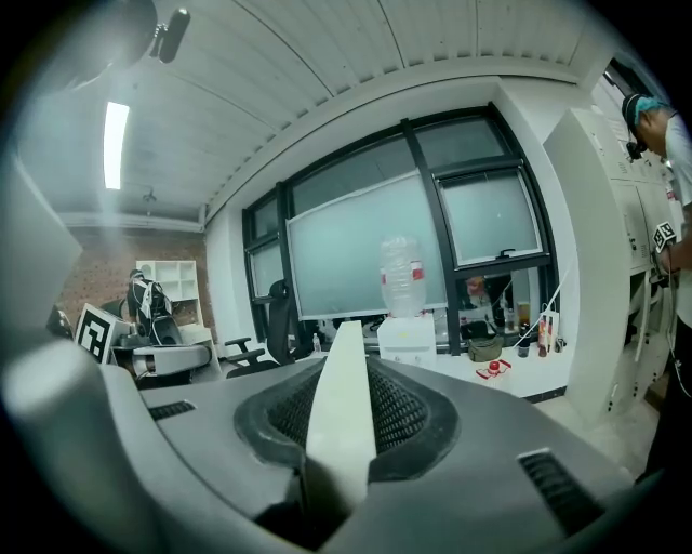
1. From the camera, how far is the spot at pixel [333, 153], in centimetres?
162.1 cm.
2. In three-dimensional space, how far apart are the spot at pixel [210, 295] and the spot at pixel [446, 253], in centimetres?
373.9 cm.
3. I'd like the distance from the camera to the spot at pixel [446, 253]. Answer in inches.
45.8 in.
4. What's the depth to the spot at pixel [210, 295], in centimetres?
258.6 cm.
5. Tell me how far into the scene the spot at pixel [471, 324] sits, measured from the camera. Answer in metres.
1.213 m.
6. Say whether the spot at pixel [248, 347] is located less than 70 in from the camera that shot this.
Nope.
